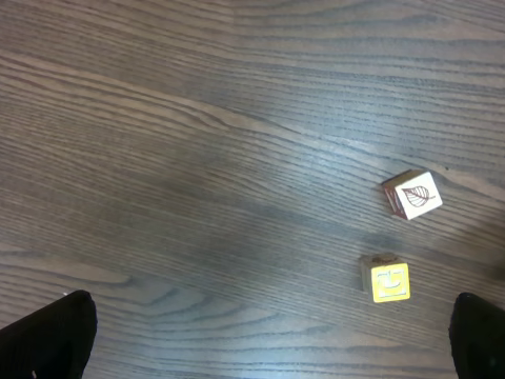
Is the tool tip left of the block @ (410,190)? (Y/N)

Y.

Question for the scene: gripper goes 9 inches ahead in its facing direction — is the block @ (410,190) still beyond it? (Y/N)

N.

